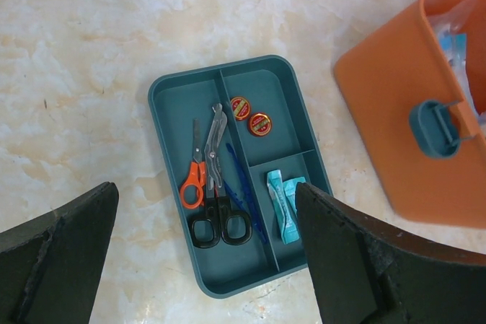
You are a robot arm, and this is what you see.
1. From this camera angle, which side of the teal packet near [290, 235] should you avoid searching to find the scissors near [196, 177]: right or left?
right
2. In a mirror-image copy of this photo, is the teal packet near [290, 235] to the right or left of the scissors?
left
